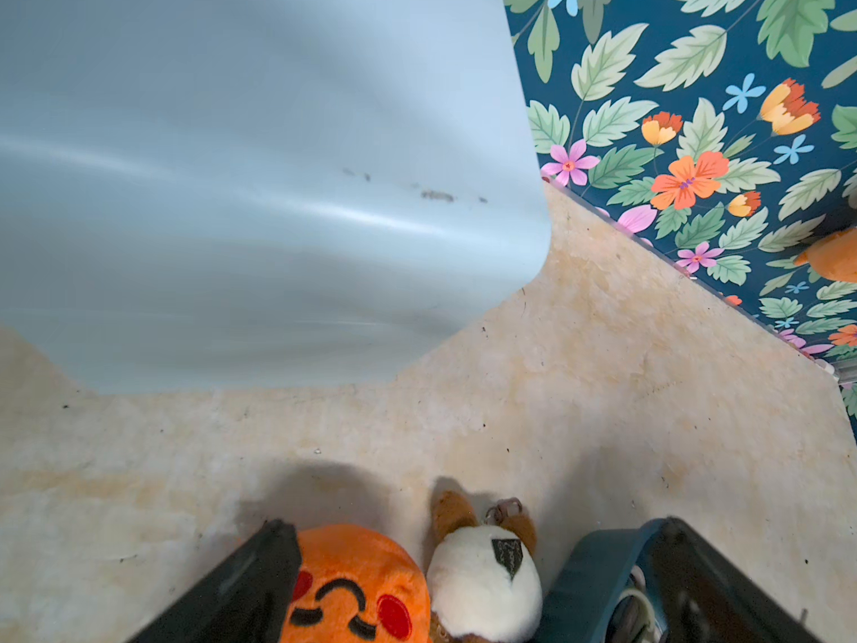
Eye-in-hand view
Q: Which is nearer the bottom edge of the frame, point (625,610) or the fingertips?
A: point (625,610)
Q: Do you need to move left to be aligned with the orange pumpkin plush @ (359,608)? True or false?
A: true
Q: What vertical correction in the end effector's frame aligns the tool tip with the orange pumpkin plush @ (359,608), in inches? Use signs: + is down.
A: 3.0
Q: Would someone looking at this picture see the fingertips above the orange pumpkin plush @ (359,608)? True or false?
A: true
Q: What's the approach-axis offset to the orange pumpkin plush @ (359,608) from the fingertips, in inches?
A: 1.0
